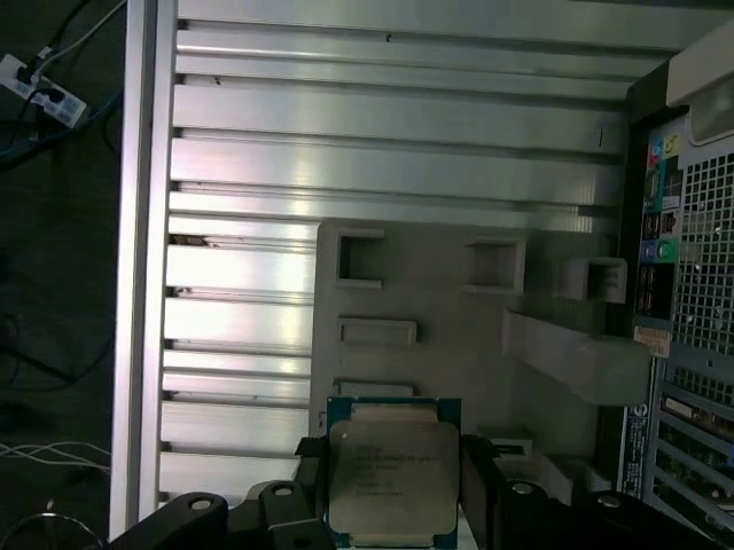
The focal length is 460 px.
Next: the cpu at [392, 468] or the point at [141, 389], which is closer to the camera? The closer one is the cpu at [392, 468].
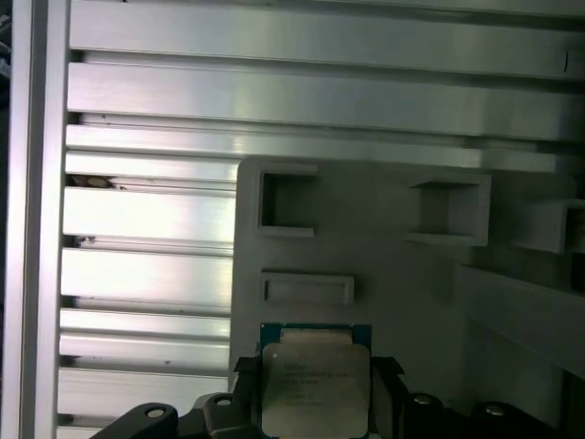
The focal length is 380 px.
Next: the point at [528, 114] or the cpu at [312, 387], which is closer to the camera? The closer one is the cpu at [312, 387].
